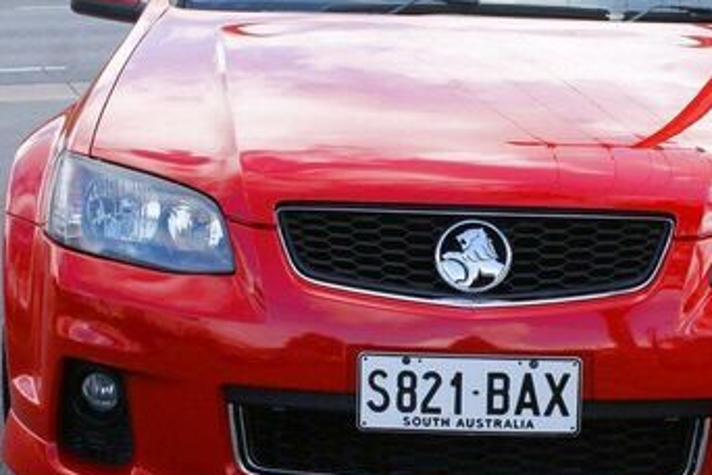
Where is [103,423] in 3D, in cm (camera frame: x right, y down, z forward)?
(-49, 36, 348)

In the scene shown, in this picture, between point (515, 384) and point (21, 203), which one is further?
point (21, 203)

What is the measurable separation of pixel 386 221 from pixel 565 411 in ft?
1.59

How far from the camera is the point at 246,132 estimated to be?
3589 millimetres

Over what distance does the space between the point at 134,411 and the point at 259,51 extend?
1054 mm

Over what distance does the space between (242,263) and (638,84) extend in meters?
1.04

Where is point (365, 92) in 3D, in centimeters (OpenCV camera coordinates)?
(2, -31, 380)

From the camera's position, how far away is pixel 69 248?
3493 mm

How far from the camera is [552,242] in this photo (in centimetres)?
332

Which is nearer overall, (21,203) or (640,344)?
(640,344)

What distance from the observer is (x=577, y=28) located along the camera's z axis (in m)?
4.33

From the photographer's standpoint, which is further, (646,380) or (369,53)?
(369,53)

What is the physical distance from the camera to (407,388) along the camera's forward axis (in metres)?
3.25

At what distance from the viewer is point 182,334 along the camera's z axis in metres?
3.31

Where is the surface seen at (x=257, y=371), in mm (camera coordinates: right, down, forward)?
(-180, 244, 3270)

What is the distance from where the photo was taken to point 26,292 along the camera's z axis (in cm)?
360

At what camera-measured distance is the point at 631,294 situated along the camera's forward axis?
3260mm

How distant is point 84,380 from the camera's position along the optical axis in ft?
11.4

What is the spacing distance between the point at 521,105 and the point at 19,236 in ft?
3.52

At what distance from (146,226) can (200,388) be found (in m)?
0.35

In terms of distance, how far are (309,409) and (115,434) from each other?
420 millimetres
